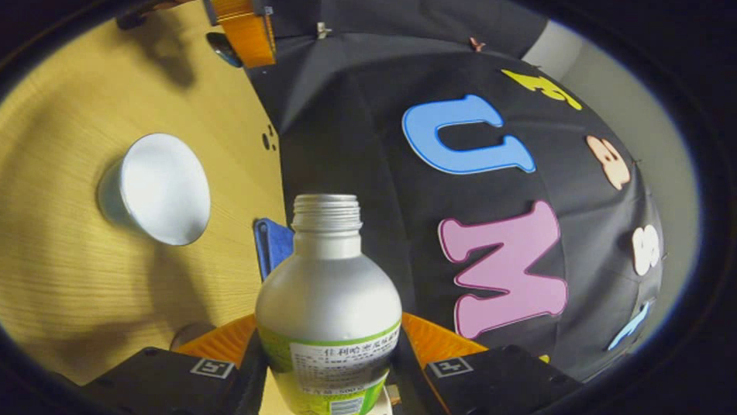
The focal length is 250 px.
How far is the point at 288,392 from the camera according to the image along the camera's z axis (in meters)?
0.083

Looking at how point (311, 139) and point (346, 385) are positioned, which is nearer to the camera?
point (346, 385)

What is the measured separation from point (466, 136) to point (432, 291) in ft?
1.387

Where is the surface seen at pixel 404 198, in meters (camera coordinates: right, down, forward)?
(0.085, -0.025, 0.563)

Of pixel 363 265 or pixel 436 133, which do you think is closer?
pixel 363 265

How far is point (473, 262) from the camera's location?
1.625 ft

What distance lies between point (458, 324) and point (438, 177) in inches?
14.96

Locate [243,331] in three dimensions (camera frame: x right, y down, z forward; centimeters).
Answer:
(-5.8, 6.8, 9.2)

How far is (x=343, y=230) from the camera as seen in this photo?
0.293 feet

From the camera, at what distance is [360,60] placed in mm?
533

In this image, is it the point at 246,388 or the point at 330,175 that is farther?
the point at 330,175

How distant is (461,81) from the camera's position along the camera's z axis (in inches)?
20.64

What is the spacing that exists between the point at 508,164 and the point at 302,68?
23.50 inches

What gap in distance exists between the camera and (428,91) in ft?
1.802

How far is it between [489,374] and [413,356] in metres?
0.035

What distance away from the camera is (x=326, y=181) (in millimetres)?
600

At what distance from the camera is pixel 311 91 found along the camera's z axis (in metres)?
0.578
